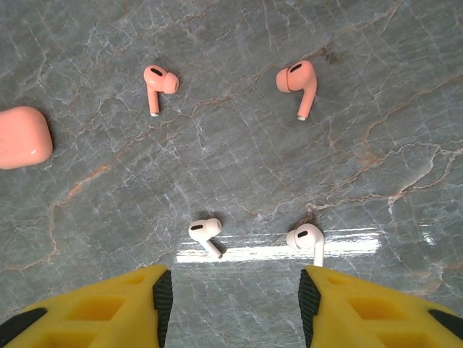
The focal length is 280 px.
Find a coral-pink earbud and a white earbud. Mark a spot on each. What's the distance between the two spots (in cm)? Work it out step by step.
Coral-pink earbud: at (160, 80), depth ≈ 17.9 cm
White earbud: at (306, 235), depth ≈ 17.3 cm
Offset in the image plane ≈ 13.3 cm
Depth offset = 17.9 - 17.3 = 0.6 cm
Distance = sqrt(offset in the image plane^2 + depth offset^2) = sqrt(13.3^2 + 0.6^2) = 13.3 cm
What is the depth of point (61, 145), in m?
0.227
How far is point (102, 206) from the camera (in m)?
0.229
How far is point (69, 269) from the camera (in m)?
0.255
